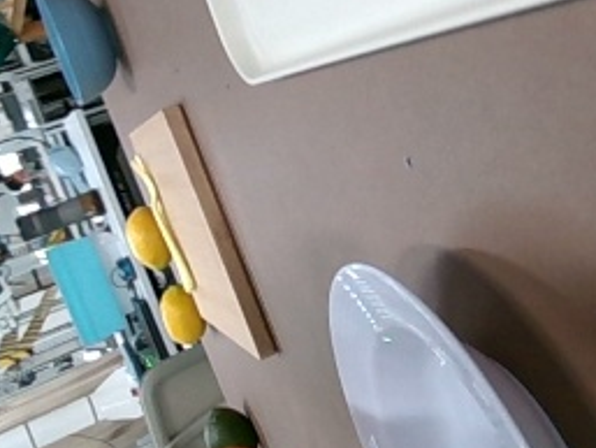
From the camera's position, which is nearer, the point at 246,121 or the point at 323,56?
the point at 323,56

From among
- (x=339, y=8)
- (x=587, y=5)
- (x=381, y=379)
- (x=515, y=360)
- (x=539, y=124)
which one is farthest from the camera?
(x=381, y=379)

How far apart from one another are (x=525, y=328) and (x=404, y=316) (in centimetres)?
4.7

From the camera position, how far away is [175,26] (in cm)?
70.2

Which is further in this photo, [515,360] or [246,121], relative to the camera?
[246,121]

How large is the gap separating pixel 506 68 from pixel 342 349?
209 millimetres

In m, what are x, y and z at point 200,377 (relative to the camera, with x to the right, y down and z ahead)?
(-0.197, 0.321, 1.972)

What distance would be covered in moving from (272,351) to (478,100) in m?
0.575

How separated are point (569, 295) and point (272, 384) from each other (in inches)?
26.92

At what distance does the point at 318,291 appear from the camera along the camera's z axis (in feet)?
1.962

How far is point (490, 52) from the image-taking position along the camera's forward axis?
0.270 m

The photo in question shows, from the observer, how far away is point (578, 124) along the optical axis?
238 millimetres

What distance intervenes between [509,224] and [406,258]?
4.50 inches

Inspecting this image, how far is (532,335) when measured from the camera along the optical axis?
0.317 metres

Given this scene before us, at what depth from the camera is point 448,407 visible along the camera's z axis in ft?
1.329

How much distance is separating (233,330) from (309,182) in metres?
0.452

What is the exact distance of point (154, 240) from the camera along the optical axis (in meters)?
1.184

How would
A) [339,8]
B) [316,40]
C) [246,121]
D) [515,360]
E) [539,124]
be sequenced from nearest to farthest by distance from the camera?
[539,124] → [515,360] → [339,8] → [316,40] → [246,121]

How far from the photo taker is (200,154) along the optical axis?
81.1 cm

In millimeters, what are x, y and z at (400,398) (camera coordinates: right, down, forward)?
(49, 83, 429)

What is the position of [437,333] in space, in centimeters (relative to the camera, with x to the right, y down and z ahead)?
(4.7, 3.7, 30.3)

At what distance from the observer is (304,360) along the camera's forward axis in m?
0.732

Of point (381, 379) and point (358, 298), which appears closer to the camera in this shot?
point (358, 298)
